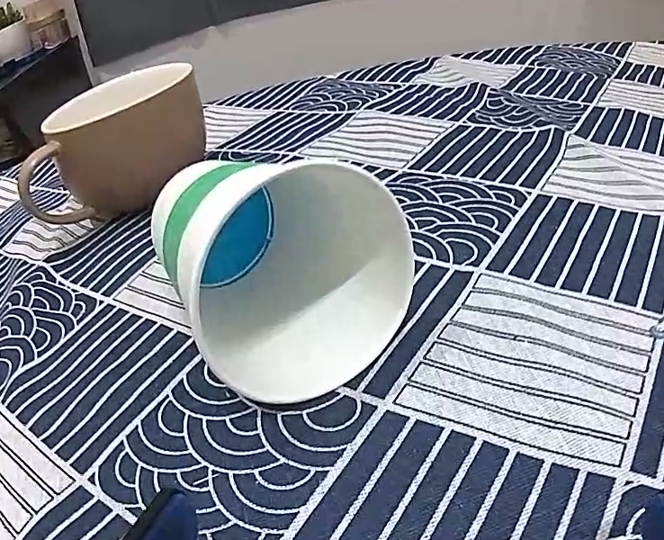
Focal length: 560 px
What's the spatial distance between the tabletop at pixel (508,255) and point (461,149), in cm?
11.0 cm

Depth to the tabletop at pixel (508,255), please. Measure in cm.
22.2 cm

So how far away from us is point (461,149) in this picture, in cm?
31.1 cm

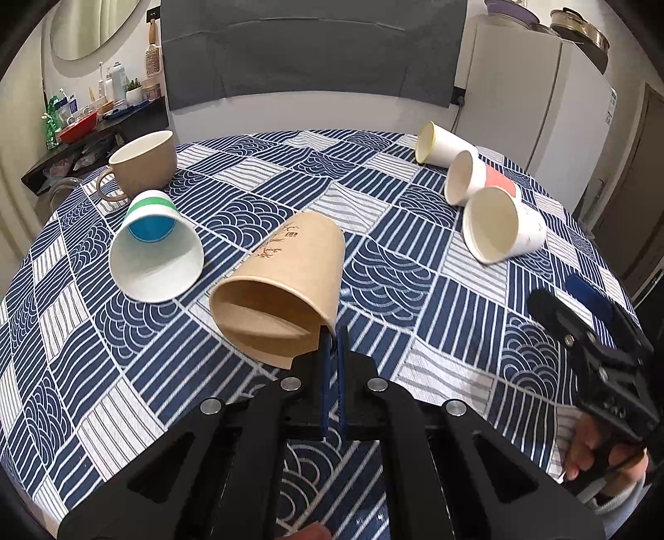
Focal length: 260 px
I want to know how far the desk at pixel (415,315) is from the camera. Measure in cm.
18.4 cm

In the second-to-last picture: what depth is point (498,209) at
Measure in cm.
25.2 cm

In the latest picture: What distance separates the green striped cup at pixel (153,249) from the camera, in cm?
20.7 cm

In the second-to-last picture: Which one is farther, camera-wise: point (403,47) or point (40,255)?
Point (403,47)

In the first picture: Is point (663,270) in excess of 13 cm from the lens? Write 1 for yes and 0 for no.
1

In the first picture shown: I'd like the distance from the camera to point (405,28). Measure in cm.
95.5 cm

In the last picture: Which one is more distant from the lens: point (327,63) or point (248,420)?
Point (327,63)

